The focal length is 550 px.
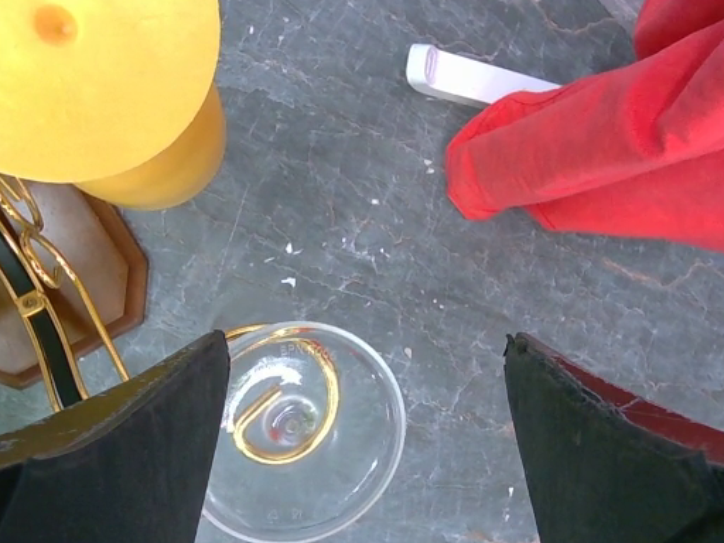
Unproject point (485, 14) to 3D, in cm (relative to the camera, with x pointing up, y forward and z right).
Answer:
(20.5, 44.4, 9.9)

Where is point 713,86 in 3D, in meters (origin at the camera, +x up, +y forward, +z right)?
(0.060, 0.178, 0.114)

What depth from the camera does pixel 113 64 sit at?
0.449 ft

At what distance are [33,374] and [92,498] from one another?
0.346m

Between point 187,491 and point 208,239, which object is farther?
point 208,239

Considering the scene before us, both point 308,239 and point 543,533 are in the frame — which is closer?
point 543,533

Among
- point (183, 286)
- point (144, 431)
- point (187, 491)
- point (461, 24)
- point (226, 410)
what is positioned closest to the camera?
point (144, 431)

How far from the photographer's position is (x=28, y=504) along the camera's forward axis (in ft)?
0.204

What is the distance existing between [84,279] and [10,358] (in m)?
0.070

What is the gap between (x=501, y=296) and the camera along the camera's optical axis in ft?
1.517

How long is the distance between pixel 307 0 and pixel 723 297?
462mm

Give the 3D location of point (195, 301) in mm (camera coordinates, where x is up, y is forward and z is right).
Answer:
(-22, 402, -120)

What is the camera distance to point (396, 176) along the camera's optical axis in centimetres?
43.4

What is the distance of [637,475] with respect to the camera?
0.075 meters

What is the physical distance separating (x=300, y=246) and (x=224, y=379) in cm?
27.8

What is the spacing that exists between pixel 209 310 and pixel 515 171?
9.20 inches

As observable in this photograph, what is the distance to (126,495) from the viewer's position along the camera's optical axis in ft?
0.284

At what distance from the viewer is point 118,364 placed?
37.3cm

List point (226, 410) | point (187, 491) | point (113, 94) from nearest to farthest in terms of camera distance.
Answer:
point (187, 491) < point (113, 94) < point (226, 410)

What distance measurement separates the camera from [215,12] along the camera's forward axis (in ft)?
0.460

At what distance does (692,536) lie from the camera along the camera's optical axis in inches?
2.47

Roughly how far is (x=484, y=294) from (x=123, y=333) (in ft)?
0.916

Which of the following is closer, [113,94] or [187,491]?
[187,491]
